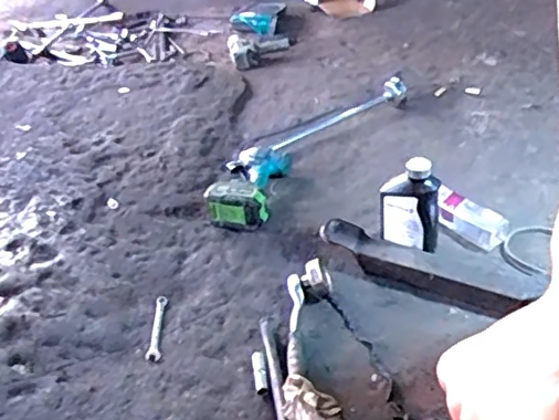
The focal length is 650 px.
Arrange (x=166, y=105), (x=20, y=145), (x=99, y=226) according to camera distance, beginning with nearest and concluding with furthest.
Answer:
1. (x=99, y=226)
2. (x=20, y=145)
3. (x=166, y=105)

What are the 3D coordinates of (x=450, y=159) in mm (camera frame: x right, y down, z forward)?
(427, -125, 1686)

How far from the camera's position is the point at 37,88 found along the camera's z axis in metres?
2.076

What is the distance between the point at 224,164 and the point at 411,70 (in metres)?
0.725

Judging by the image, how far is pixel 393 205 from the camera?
130.4 cm

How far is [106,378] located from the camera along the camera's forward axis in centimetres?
113.5

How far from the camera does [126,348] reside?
1195 millimetres

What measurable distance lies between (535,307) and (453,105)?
170.3 centimetres

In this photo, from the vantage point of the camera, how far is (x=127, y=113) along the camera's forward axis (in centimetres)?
192.7

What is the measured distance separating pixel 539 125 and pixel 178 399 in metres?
1.195

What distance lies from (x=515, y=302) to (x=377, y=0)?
1.759 metres

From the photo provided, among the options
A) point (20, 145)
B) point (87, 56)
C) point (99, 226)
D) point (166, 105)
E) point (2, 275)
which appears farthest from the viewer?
point (87, 56)

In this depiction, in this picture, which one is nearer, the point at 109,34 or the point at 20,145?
the point at 20,145

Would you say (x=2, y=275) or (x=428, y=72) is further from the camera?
(x=428, y=72)

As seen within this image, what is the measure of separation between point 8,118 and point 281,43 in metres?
0.945

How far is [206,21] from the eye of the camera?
2.634 meters

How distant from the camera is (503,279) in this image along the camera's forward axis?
1.305 m

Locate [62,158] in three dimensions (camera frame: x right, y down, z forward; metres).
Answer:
(-0.579, -0.137, 1.722)

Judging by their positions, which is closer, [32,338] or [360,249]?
[32,338]

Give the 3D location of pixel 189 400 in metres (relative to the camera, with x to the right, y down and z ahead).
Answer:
(-0.152, 0.323, 1.089)

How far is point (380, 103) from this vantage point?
1947 mm

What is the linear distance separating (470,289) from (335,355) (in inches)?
11.93

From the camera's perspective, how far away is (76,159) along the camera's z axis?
1.722 m
